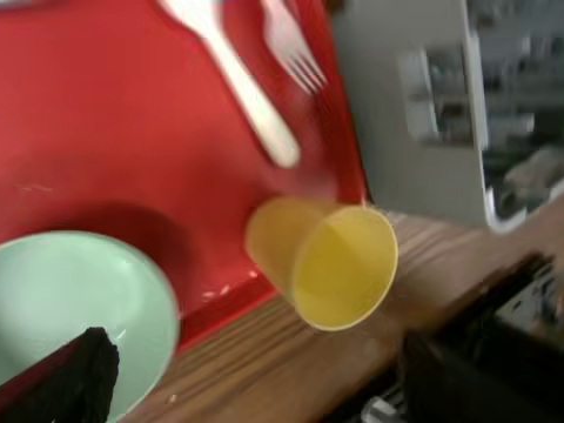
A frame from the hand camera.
Relative to where the gripper currently aims, the red tray at column 65, row 125 lies 11 centimetres left and 2 centimetres up.
The remaining forward travel before the fingers are even with the red tray at column 65, row 125 is 14 centimetres.
